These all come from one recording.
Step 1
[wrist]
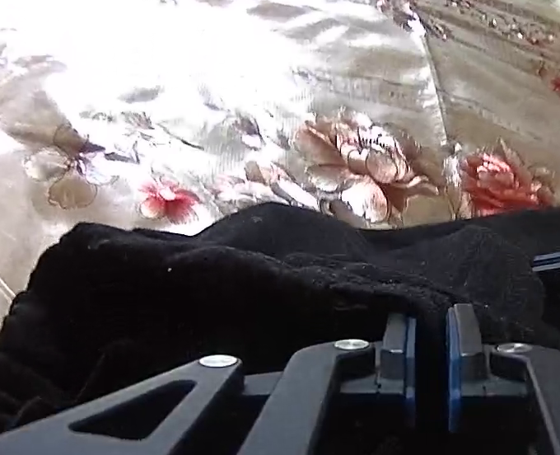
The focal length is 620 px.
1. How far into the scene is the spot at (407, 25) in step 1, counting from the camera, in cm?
59.9 centimeters.
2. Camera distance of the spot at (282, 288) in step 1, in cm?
15.4 centimeters.
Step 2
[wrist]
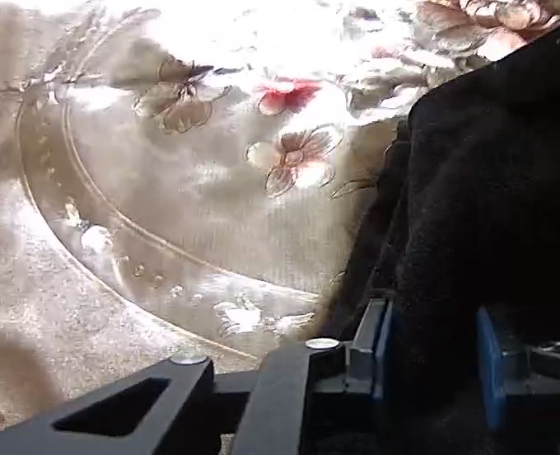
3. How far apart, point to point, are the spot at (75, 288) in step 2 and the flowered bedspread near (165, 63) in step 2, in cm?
14.3 centimeters.
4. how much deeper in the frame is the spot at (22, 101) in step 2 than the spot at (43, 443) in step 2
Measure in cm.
24.9 centimeters.
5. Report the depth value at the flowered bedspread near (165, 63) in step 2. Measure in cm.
32.9 centimeters.
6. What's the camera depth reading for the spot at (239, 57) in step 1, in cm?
46.6 centimeters.
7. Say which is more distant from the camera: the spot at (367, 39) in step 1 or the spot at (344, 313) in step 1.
The spot at (367, 39) in step 1.
